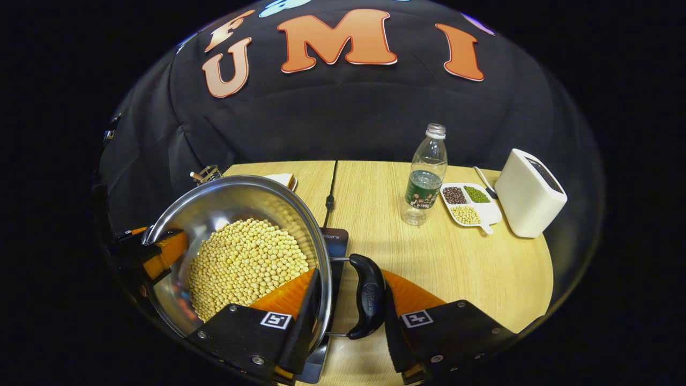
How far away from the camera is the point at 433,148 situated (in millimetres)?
223

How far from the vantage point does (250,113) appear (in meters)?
0.501

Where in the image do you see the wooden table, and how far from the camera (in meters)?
[455, 257], 0.276 meters

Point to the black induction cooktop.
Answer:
(335, 241)

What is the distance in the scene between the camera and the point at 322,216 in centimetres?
40.0

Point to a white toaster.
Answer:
[530,193]

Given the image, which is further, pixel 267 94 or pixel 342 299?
pixel 267 94

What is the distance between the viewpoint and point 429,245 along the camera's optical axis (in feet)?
1.016

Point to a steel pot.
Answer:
(230,201)

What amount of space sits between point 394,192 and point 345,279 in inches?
10.96

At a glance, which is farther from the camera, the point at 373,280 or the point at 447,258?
the point at 447,258

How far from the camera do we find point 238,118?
1.664ft

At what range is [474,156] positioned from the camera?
0.532 m

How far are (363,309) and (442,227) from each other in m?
0.317

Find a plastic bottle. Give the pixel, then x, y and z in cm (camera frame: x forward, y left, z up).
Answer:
(426, 177), at (25.8, -14.1, 5.9)

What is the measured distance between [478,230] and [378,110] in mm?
493

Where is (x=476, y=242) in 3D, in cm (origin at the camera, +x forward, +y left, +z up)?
(28.7, -29.1, -7.9)

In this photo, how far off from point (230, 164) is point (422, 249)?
0.813m

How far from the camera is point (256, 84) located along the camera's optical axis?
0.420 m

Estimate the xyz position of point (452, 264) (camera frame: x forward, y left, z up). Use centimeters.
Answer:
(26.9, -21.4, -11.7)

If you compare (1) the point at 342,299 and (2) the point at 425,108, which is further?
(2) the point at 425,108

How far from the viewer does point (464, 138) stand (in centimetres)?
48.6
